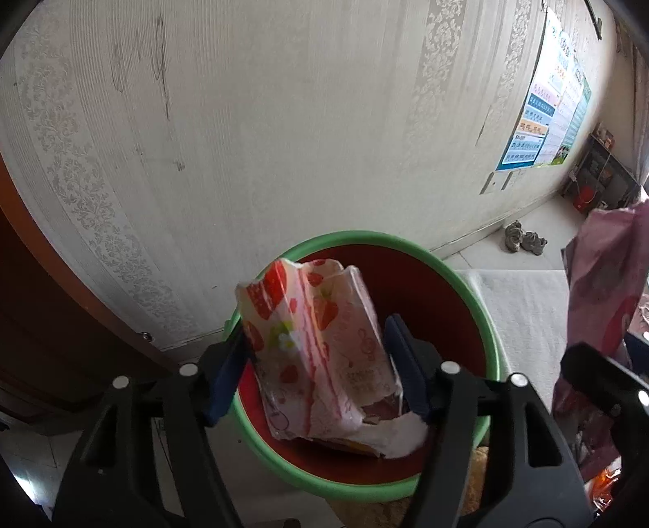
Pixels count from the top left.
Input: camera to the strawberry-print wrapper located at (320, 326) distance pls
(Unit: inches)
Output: 3.8
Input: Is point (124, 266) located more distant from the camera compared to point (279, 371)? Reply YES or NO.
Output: YES
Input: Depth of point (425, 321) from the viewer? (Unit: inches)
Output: 10.3
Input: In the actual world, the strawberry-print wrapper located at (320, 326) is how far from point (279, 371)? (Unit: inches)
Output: 0.9
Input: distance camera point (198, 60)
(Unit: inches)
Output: 6.4
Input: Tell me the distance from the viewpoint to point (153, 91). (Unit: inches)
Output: 6.3
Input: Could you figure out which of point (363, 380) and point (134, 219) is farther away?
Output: point (134, 219)
